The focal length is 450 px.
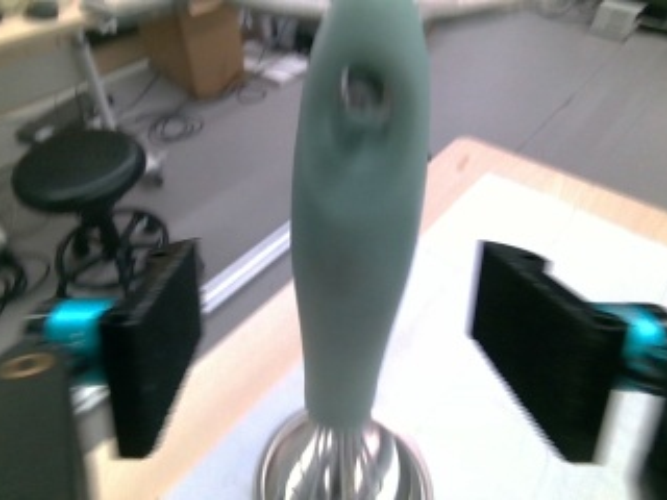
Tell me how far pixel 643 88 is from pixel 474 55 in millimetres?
789

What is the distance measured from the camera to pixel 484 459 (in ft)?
1.329

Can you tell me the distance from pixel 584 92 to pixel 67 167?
2225 mm

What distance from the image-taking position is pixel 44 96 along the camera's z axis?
5.031 ft

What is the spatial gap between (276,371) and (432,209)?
0.326 metres

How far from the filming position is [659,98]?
2.180 meters

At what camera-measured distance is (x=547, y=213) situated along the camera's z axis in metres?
0.636

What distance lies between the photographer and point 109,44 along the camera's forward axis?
2174mm

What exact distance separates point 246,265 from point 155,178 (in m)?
0.573

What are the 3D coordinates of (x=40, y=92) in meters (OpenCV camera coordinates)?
(-1.042, -0.561, 1.513)

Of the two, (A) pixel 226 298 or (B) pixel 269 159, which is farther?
(B) pixel 269 159

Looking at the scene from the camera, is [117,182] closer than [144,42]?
Yes

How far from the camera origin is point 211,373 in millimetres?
452

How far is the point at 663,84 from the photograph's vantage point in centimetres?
227.5

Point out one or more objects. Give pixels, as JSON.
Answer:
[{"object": "handle", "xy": [359, 207]}]

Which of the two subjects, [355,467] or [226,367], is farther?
[226,367]

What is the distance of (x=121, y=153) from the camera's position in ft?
3.441

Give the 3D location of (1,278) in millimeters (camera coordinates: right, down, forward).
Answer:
(-1027, 87, 1304)
